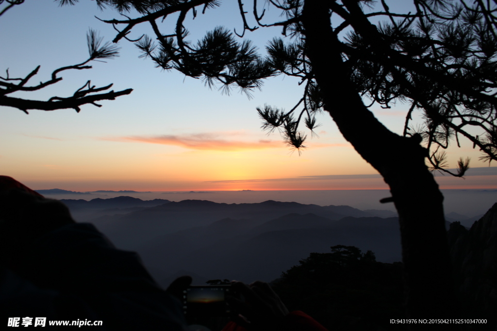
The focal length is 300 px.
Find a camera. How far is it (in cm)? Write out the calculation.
Pixel: (207, 301)
Endpoints: (183, 304), (237, 295)
Size in pixels = sqrt((237 - 183)^2 + (304 - 295)^2) = 55 px
Physical size ≈ 9.5 cm
Depth = focal length * physical size / size in pixels = 300 * 9.5 / 55 = 51.8 cm
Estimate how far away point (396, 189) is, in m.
0.448
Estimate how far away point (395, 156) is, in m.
0.455
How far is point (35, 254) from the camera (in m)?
0.352
